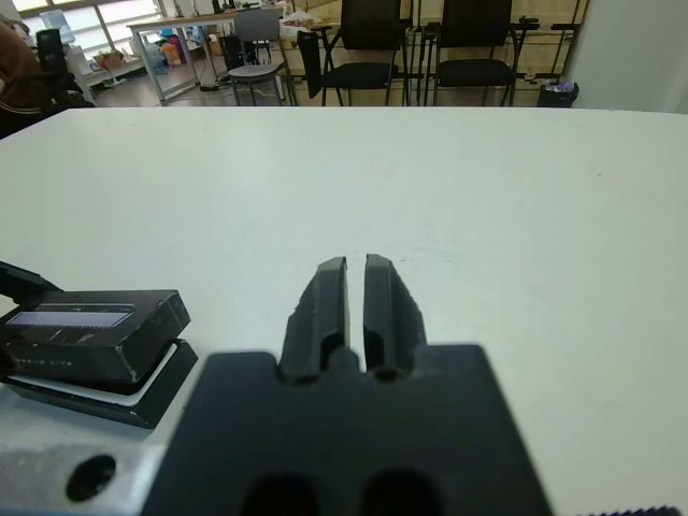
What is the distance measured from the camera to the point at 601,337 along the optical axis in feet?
0.668

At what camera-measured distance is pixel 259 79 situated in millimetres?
2332

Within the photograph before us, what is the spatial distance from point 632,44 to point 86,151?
2745 millimetres

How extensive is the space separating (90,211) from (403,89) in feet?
8.022

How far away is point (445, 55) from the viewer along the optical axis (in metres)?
2.191

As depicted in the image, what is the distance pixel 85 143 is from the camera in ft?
1.943

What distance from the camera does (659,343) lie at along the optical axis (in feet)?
0.645

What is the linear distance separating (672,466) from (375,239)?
23.9 cm

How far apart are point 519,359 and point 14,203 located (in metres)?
0.621

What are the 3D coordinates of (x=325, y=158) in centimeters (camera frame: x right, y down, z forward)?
(-4.2, -16.7, 45.3)

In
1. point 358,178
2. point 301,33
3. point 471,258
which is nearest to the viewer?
point 471,258

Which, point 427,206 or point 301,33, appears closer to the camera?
point 427,206

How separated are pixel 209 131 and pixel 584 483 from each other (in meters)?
0.675

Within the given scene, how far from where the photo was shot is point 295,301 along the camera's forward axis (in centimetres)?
24.6

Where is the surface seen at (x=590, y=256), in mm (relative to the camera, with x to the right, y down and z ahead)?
(194, -16, 261)

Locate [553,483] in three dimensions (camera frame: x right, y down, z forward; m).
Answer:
(0.092, 0.096, 0.146)

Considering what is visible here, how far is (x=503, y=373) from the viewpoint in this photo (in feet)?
0.619

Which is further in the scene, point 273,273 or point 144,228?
point 144,228

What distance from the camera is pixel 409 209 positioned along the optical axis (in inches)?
13.18

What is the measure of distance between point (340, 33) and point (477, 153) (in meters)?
2.433

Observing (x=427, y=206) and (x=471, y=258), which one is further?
(x=427, y=206)

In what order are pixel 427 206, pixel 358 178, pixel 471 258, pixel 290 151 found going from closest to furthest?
1. pixel 471 258
2. pixel 427 206
3. pixel 358 178
4. pixel 290 151

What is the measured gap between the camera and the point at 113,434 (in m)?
0.182
